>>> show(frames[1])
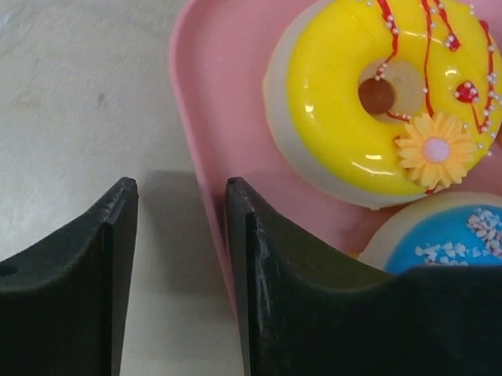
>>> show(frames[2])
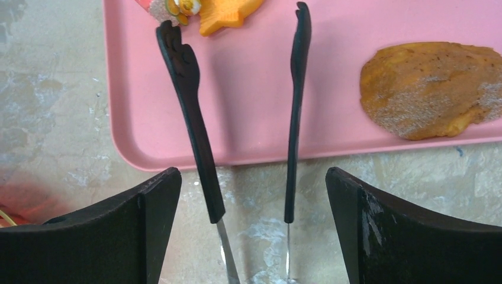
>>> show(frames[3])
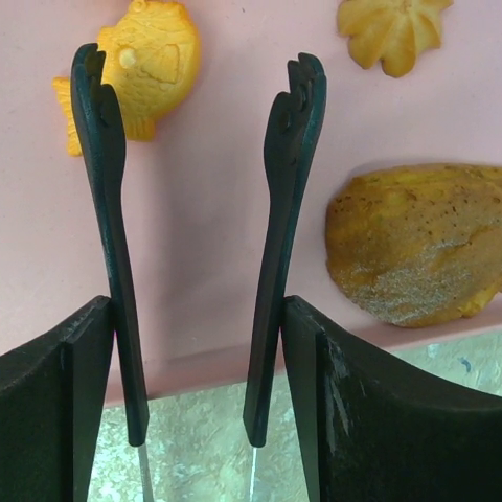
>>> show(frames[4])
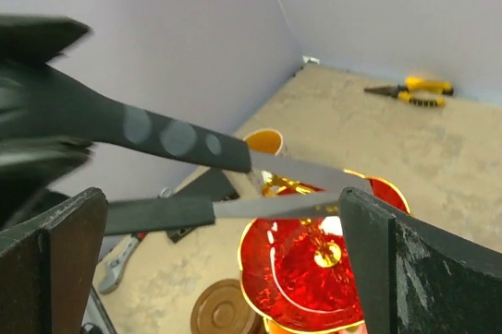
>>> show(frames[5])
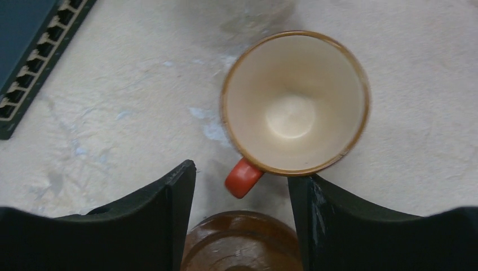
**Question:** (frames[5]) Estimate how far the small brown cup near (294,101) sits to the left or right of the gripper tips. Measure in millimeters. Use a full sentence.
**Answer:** Lining my fingers up with the small brown cup near (294,101) takes a sideways move of 24 mm to the right.

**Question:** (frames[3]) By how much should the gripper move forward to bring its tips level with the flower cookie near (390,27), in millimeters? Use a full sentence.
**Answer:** Along where the gripper points, the separation between its tips and the flower cookie near (390,27) is 90 mm.

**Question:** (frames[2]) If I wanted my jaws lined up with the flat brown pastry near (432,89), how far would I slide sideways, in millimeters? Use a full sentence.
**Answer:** Centering the tool tip on the flat brown pastry near (432,89) calls for a sideways translation of 105 mm to the right.

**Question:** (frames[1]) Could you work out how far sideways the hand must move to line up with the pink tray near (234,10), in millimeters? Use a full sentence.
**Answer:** The lateral move that lines the hand up with the pink tray near (234,10) is 19 mm to the right.

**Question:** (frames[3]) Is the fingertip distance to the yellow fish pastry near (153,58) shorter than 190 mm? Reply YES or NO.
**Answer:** YES

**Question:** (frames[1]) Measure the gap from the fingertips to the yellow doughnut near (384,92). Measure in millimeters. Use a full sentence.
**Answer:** The distance from the fingertips to the yellow doughnut near (384,92) is 70 mm.

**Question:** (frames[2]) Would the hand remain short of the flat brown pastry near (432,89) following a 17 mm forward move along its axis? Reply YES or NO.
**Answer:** YES

